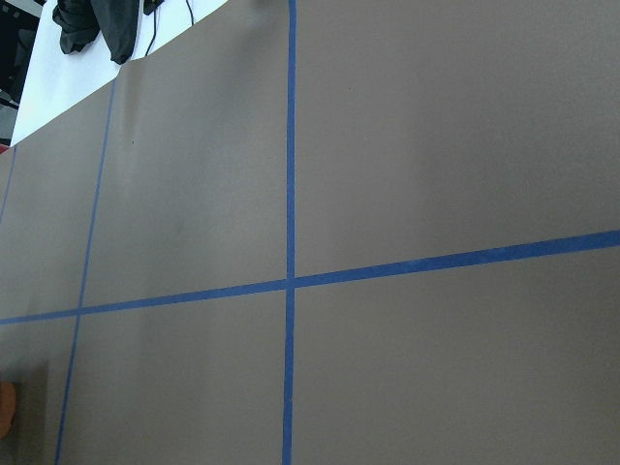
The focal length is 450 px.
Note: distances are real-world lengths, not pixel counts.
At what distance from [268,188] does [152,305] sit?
0.218m

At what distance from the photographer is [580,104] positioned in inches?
12.13

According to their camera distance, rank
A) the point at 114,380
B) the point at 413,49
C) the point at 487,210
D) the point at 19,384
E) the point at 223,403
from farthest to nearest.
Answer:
1. the point at 19,384
2. the point at 114,380
3. the point at 223,403
4. the point at 413,49
5. the point at 487,210

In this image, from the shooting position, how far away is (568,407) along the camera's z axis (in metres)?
0.272

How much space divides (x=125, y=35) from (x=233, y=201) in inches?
27.65

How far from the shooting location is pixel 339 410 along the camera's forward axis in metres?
0.364

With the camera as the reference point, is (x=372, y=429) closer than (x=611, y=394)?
No

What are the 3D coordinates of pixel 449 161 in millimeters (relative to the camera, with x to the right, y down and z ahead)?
(112, -56, 357)

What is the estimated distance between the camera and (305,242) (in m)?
0.427

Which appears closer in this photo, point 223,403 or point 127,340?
point 223,403

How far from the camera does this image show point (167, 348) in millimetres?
514

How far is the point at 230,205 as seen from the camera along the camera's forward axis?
0.507 metres

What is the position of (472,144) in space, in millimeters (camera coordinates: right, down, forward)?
(127, -67, 349)

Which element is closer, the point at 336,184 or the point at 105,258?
the point at 336,184

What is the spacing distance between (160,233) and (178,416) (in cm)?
22.5

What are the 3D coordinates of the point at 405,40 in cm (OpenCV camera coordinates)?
(8.8, -17.6, 41.2)

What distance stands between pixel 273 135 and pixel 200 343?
24.0 centimetres

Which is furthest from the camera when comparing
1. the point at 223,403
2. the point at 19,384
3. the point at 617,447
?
the point at 19,384

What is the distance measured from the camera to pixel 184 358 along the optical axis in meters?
0.493

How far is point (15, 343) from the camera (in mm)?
763

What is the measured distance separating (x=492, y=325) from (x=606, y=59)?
198mm

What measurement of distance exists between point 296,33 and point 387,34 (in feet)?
0.409

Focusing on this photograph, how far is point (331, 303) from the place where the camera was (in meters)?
0.393
